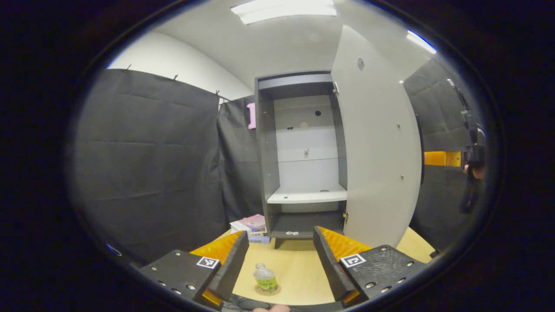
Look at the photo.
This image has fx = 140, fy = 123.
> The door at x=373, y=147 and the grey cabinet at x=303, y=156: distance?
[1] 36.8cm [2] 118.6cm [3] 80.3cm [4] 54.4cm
4
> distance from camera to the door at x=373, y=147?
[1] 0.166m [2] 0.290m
2
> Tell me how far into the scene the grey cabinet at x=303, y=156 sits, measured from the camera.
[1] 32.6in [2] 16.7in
1
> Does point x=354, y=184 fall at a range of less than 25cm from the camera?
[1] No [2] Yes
1
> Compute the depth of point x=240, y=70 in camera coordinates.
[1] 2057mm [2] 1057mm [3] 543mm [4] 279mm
1
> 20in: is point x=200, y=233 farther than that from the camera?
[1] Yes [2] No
1
